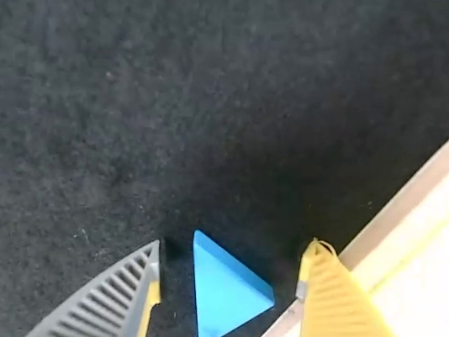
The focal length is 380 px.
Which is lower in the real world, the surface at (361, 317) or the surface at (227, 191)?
surface at (227, 191)
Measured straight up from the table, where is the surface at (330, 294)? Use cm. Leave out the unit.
1.8
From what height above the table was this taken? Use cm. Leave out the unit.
8.7
